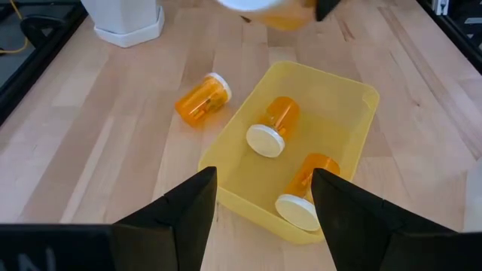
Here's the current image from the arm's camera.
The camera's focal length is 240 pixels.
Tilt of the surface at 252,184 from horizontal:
0°
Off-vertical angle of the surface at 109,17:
2°
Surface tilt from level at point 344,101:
85°
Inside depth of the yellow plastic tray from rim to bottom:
6.4 centimeters
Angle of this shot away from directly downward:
37°
